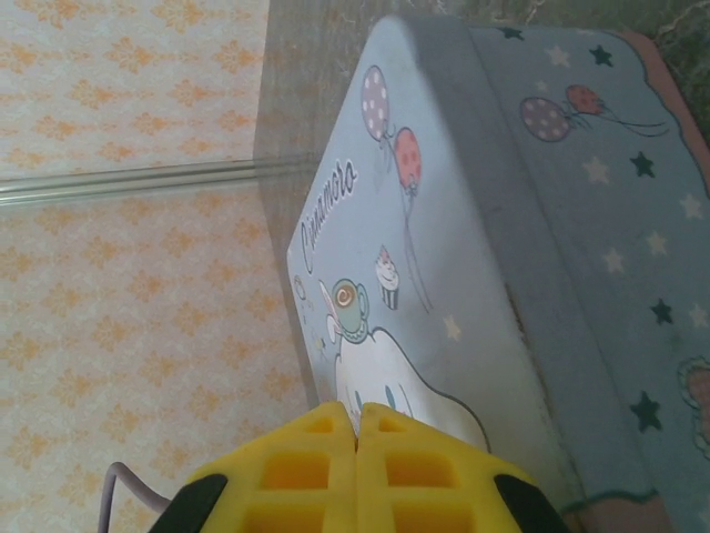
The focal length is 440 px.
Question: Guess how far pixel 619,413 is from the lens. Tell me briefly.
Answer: It's roughly 7.0 centimeters from the lens.

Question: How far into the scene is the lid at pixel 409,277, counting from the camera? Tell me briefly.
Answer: 10.2 centimeters.

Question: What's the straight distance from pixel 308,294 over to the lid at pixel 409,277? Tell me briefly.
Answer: It's about 10.7 centimeters.

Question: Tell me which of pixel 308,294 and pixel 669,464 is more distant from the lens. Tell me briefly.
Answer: Pixel 308,294 is the more distant one.

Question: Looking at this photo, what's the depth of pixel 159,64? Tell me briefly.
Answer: Somewhere near 55.0 centimeters.

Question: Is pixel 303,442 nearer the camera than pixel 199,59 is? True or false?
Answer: true

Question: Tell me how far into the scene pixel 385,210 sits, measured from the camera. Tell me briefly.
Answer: The depth is 10.8 centimeters.

